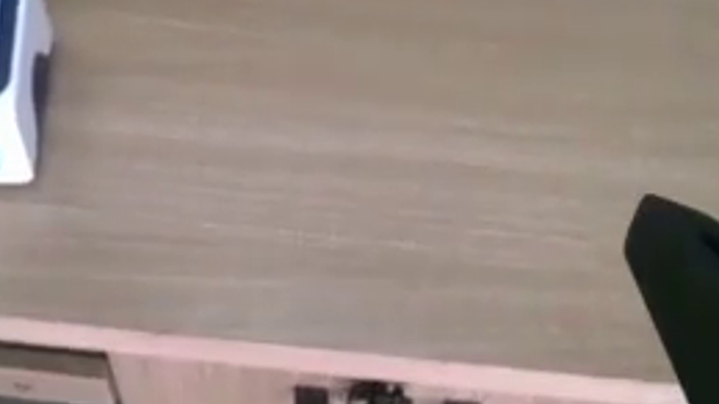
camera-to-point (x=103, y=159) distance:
486 millimeters.
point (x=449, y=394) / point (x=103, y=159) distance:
228 millimeters.
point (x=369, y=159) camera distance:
517 millimeters.
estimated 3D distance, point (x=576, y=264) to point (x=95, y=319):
251 millimeters.
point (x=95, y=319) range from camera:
437 millimeters.
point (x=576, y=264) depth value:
500 millimeters.
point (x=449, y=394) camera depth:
500 millimeters.
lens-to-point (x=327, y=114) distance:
529 millimeters.
